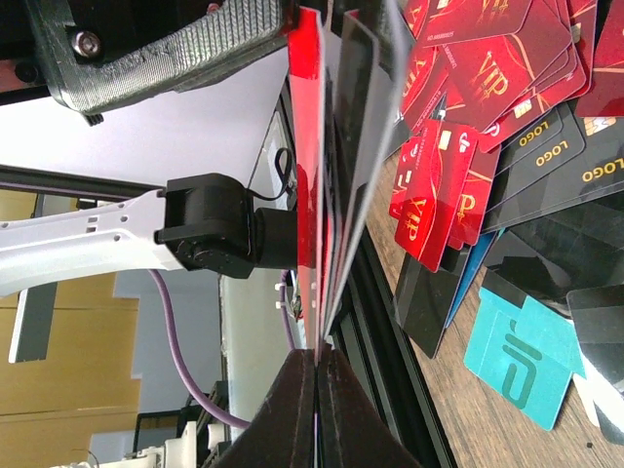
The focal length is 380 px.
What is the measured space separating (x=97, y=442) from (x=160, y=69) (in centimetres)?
330.2

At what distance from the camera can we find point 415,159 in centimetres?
25.3

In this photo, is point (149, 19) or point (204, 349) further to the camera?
point (204, 349)

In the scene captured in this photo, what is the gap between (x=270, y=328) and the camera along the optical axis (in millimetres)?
528

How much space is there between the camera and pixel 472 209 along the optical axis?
20.1 centimetres

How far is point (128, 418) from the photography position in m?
2.788

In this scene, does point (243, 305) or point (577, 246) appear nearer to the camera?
point (577, 246)

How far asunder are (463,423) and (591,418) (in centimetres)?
7.3

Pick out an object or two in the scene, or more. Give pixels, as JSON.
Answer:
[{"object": "red card", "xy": [306, 185]}]

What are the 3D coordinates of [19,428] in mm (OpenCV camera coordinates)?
(-1968, 1321, 2559)

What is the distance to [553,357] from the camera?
16.2cm

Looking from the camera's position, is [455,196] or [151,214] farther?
[151,214]

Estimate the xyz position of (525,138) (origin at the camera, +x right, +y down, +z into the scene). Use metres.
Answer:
(0.101, -0.044, 0.176)

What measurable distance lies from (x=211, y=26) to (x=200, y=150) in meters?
0.608

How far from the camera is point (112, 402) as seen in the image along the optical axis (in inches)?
110.98

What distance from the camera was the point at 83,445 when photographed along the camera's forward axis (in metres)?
2.618

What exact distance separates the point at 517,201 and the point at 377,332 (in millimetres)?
155

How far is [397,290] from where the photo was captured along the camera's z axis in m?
0.270
